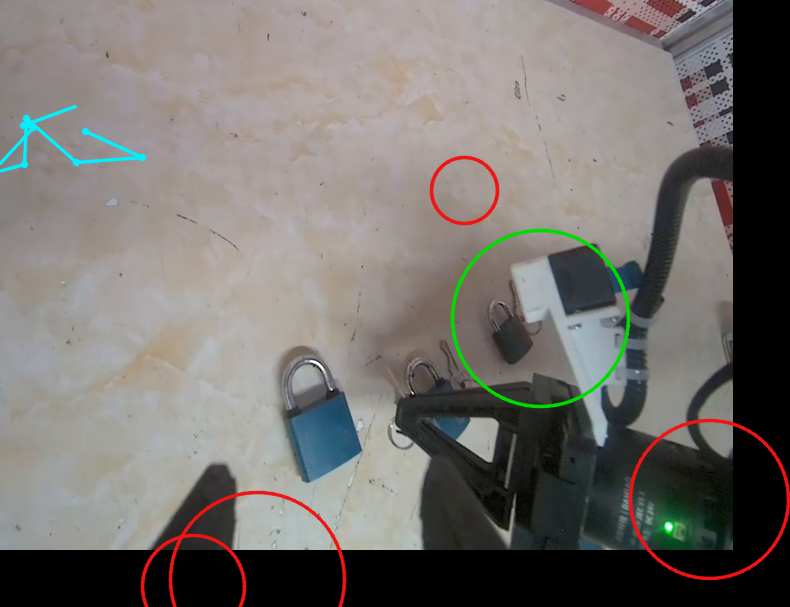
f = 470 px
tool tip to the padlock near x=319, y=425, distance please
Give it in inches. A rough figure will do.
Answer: 9
